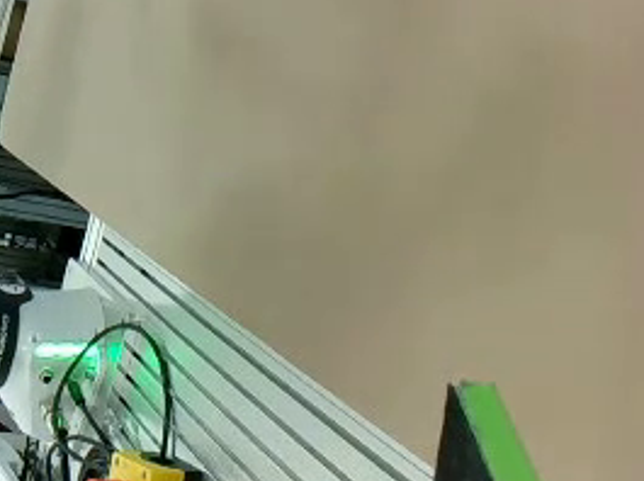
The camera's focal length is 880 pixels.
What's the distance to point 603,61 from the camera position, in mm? Approximately 346mm.
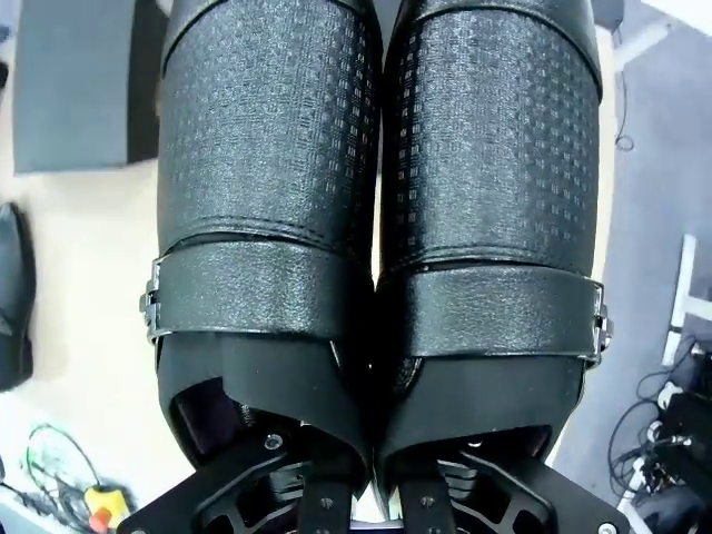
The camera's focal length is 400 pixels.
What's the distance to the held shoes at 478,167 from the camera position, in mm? Approximately 98mm.
